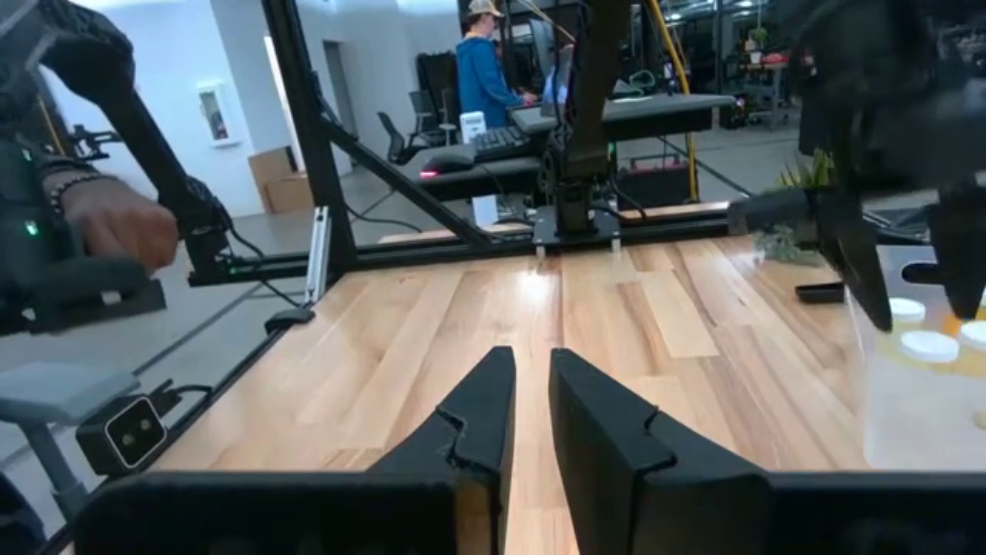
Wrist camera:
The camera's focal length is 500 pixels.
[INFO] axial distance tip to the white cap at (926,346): 16.5 centimeters
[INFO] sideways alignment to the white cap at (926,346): Right by 24.7 centimeters
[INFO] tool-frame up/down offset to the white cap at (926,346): Down by 8.3 centimeters
